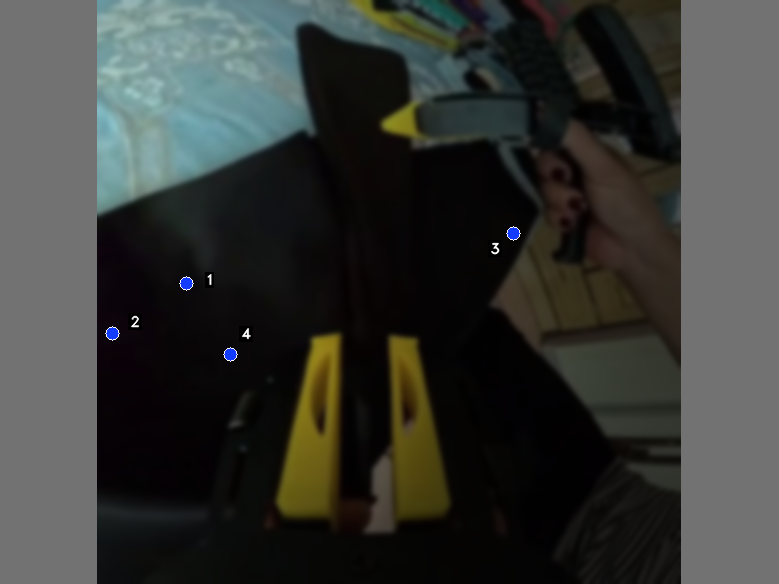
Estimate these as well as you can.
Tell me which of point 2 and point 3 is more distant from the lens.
point 3
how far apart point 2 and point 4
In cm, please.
8.9
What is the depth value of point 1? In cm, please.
17.1
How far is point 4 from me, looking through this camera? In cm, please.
17.7
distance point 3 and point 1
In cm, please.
49.1
